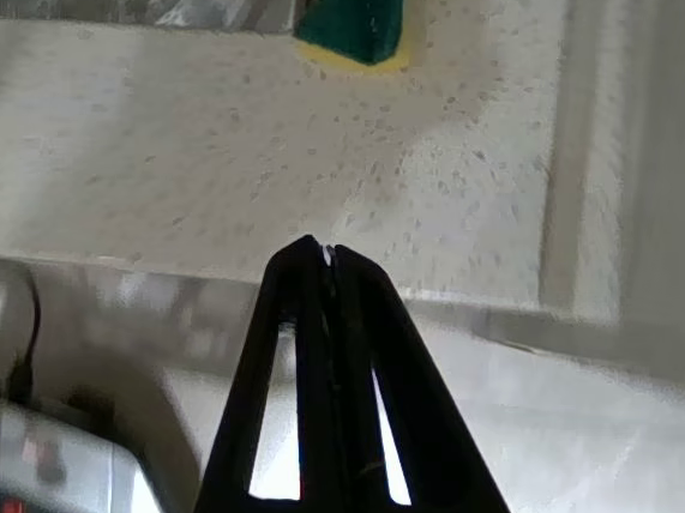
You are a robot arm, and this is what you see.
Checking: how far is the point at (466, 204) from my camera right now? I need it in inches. 12.7 in
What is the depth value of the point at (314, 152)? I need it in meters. 0.322 m
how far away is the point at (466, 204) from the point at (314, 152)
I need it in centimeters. 6.5 cm
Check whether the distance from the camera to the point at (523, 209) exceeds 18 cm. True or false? true
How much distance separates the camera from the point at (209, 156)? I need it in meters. 0.321 m
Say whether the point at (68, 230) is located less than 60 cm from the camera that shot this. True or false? true
